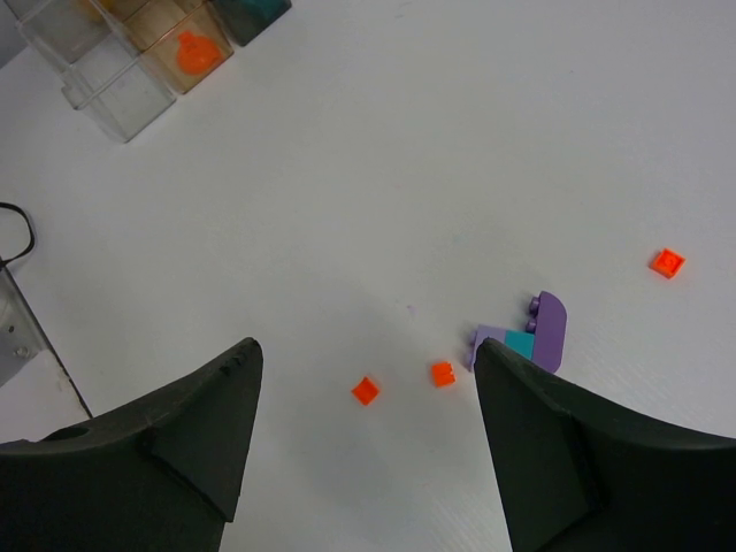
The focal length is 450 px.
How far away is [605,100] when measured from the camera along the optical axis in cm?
37.9

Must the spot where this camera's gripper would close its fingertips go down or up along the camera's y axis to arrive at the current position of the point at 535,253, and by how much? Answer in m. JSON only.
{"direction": "up", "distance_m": 0.043}

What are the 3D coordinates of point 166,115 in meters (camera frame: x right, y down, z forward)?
(-0.220, -0.173, 0.476)

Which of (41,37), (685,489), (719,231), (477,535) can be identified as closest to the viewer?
(685,489)

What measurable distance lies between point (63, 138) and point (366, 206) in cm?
36.4

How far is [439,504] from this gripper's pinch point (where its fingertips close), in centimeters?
21.9

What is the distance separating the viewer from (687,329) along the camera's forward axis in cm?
31.6

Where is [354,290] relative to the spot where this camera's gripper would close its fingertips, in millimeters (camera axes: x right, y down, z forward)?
(-14, -14, 226)

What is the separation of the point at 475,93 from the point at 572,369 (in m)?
0.252

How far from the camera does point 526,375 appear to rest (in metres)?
0.107

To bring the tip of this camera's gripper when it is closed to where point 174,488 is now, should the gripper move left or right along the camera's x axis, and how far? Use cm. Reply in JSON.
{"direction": "left", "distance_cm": 3.5}

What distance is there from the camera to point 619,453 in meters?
0.063

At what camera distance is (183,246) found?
16.60 inches

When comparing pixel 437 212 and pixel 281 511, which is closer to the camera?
pixel 281 511

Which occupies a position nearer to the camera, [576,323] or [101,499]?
[101,499]

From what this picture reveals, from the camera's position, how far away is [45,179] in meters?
0.483

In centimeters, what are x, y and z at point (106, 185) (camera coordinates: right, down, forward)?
(-27.6, -9.6, 46.3)

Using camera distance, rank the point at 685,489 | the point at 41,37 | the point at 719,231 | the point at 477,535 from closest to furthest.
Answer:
1. the point at 685,489
2. the point at 477,535
3. the point at 719,231
4. the point at 41,37

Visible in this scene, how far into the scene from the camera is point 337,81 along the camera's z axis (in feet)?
1.451

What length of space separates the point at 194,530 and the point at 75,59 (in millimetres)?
612

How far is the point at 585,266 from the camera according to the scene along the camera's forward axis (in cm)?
34.3

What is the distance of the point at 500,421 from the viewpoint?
12.0cm

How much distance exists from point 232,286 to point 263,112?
0.595 feet

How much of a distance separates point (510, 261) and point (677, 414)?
0.154 meters

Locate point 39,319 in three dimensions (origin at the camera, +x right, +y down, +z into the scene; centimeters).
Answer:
(-32.1, 3.9, 43.0)

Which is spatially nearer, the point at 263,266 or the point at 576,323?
the point at 576,323

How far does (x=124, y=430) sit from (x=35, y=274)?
477 millimetres
